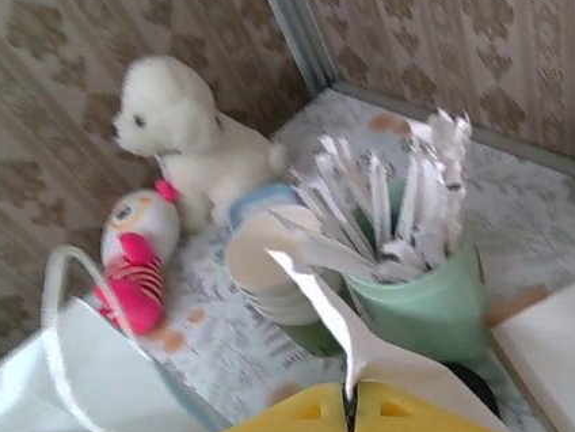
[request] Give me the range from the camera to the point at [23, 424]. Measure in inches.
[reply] Approximately 12.9in.
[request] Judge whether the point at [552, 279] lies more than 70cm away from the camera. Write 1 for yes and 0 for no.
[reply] 0
